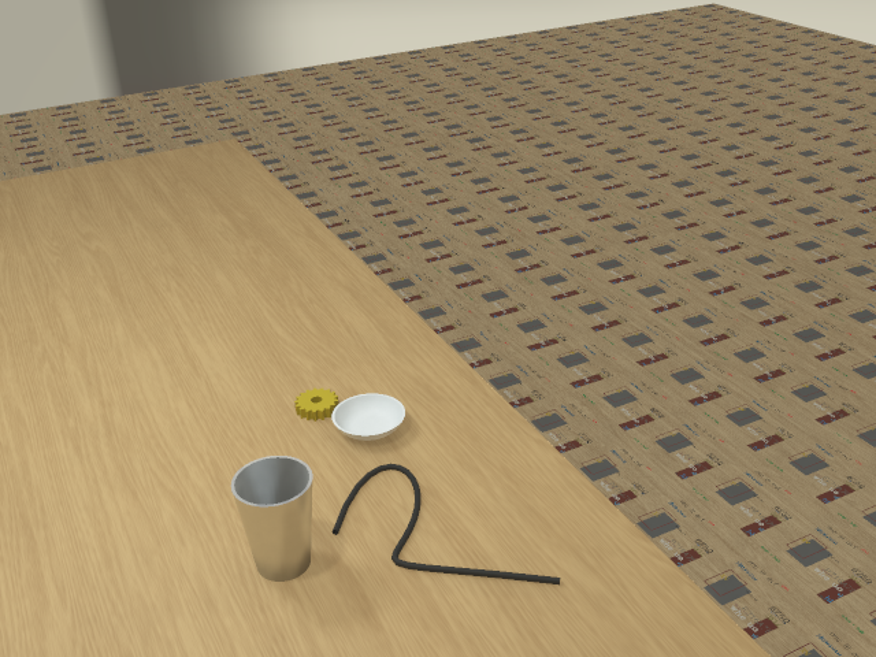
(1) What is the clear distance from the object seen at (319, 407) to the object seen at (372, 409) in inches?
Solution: 0.5
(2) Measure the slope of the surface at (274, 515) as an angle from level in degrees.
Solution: 84
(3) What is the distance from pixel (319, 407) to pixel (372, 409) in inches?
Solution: 2.5
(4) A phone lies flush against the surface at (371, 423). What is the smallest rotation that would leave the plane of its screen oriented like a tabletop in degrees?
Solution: 0
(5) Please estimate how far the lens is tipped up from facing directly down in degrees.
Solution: 60
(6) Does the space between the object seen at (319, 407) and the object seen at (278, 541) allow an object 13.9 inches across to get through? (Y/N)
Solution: N
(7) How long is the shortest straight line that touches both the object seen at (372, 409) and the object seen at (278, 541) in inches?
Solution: 6.1
